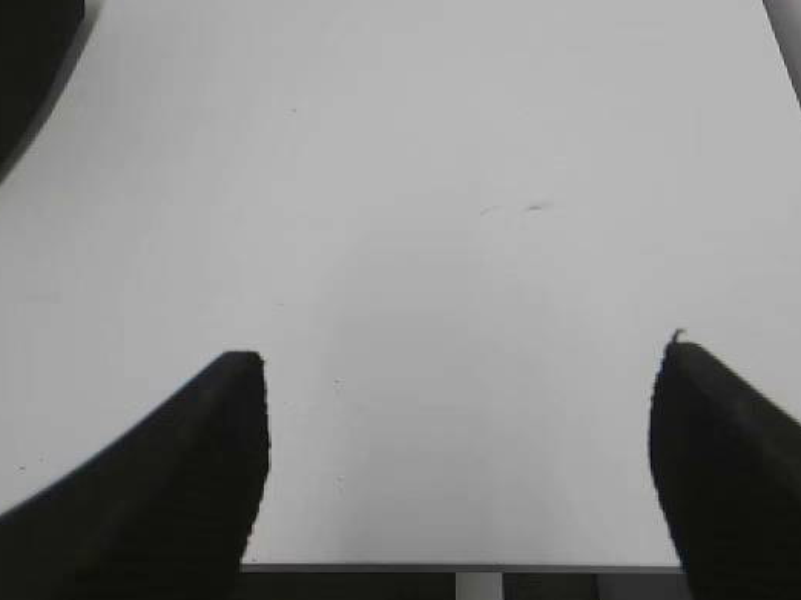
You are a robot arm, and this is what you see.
teleop check: sideways distance from claw to the bag @ <16, 36>?
left 19.4 cm
What forward distance along the tool axis separates the fingertips from the bag @ <16, 36>?
around 25.3 cm
Compute the up-down displacement of the bag @ <16, 36> from the gripper's pointing axis in the gripper's own frame.
up 2.1 cm
